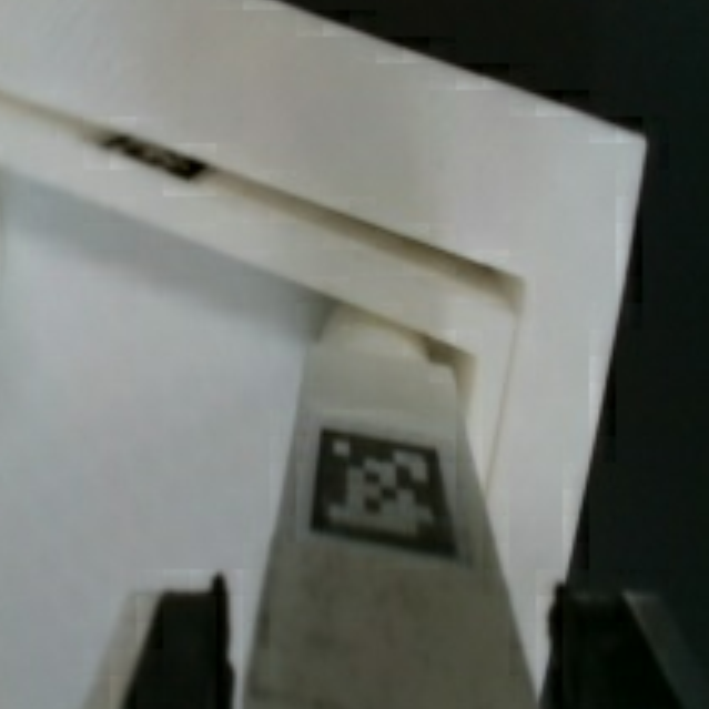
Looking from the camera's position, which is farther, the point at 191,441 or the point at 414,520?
the point at 191,441

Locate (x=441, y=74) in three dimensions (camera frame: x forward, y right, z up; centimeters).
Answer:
(10.3, 1.7, 3.1)

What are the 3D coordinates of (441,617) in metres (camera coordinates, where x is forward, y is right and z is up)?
(0.060, 0.010, -0.017)

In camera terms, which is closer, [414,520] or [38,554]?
[414,520]

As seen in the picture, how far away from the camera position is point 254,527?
0.146 meters

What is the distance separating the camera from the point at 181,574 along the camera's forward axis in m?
0.148

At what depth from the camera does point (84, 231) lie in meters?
0.133

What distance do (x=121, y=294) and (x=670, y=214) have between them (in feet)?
0.459

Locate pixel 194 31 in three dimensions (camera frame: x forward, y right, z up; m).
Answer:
(0.101, -0.031, 0.035)

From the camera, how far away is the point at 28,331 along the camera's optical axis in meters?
0.138

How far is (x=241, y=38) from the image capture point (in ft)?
0.333

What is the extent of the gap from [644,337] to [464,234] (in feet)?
0.205

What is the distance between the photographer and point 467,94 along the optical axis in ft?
0.338

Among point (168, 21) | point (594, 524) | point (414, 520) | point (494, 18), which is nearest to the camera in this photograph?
point (414, 520)

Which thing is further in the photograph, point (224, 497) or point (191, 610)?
point (224, 497)

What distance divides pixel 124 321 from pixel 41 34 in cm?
4.6

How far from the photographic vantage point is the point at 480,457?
11.4cm

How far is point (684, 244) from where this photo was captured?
0.134 meters

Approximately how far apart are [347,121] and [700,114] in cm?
9.0

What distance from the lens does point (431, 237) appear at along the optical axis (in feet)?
0.352

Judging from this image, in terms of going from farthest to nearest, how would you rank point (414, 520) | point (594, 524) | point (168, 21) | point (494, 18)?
point (594, 524) > point (494, 18) > point (168, 21) > point (414, 520)

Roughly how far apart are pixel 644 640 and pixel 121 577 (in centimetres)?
13.0
